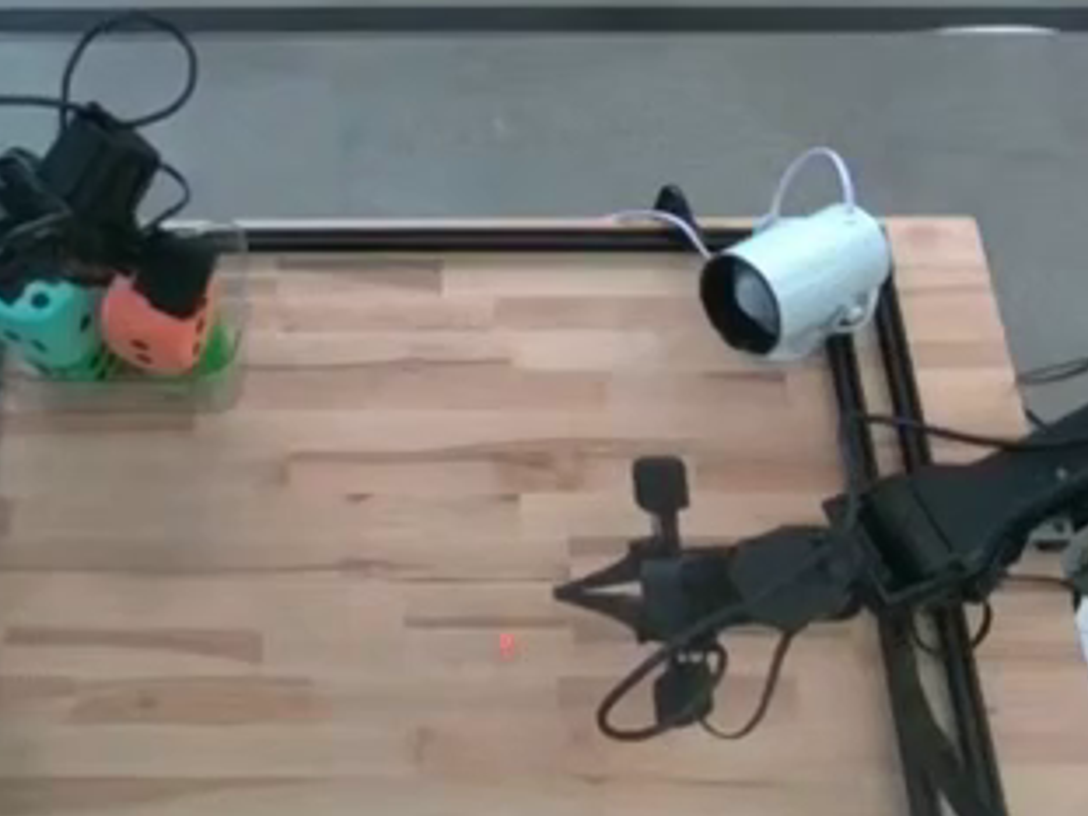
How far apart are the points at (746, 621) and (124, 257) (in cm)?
55.1
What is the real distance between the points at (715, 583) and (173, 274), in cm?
47.6
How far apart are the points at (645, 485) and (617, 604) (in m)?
0.091
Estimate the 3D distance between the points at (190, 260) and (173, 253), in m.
0.016
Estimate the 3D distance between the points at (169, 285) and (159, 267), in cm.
1.6
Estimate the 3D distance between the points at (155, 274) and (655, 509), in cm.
43.2
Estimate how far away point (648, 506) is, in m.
0.776
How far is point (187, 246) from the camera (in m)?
0.900
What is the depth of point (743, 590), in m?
0.747
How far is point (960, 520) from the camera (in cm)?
70.1
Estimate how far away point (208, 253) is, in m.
0.906
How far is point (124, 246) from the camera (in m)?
0.902
